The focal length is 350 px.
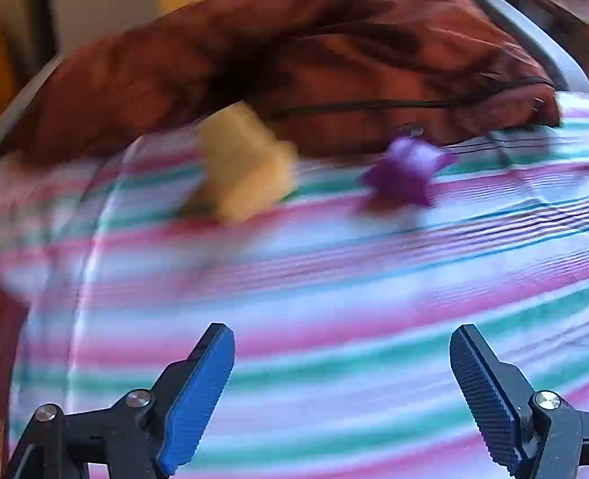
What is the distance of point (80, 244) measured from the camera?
0.860ft

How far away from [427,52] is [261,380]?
0.922ft

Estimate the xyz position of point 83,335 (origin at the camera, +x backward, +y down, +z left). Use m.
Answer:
(-0.212, 0.068, 0.155)

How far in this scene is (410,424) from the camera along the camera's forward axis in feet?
0.520

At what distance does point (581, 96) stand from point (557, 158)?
0.587 ft

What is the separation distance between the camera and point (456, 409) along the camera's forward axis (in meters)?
0.158

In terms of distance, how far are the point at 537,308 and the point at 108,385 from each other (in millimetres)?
282

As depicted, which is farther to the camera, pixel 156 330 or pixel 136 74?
pixel 136 74

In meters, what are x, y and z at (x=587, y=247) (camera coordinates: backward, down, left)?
(-0.196, 0.007, -0.221)

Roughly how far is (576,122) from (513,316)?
26.2cm

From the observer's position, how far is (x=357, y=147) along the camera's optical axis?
0.895 ft

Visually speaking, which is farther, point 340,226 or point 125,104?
point 125,104

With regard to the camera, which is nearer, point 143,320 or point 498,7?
point 143,320

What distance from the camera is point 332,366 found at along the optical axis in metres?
0.186

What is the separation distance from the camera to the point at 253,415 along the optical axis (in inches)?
6.84

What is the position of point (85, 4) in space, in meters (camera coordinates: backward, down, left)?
(-0.657, -0.617, 0.597)

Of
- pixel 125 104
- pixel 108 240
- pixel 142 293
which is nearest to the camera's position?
pixel 142 293

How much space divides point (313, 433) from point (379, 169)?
174 millimetres

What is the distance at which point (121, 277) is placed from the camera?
0.238 metres

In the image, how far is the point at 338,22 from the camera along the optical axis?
26.7 cm

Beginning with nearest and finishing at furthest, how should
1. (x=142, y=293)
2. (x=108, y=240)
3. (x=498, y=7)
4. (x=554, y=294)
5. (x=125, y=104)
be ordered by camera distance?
(x=554, y=294) → (x=142, y=293) → (x=108, y=240) → (x=125, y=104) → (x=498, y=7)

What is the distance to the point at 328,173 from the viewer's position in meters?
0.269

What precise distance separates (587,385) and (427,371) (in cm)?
10.9
